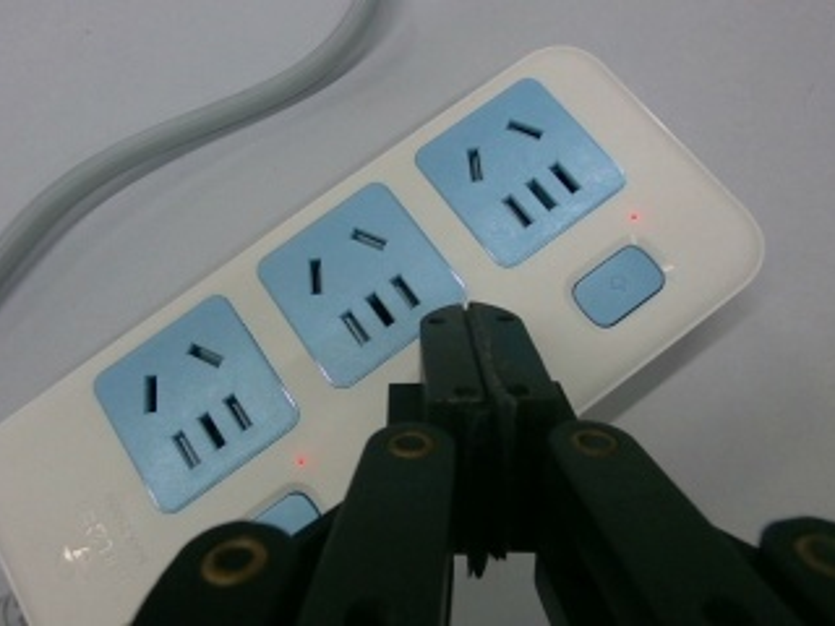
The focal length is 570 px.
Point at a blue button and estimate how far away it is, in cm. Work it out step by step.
Position in the image: (622, 283)
Endpoints: (584, 312), (652, 260)
Apparent span = √((652 − 584)² + (312 − 260)²) = 86 px
Actual span ≈ 1.8 cm
Distance = focal length × actual span / apparent span = 570 × 1.8 / 86 = 11.9 cm
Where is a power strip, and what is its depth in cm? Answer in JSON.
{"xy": [541, 209], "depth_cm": 12.1}
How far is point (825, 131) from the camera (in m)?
0.152
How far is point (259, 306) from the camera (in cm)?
12.0
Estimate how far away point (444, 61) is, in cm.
16.8
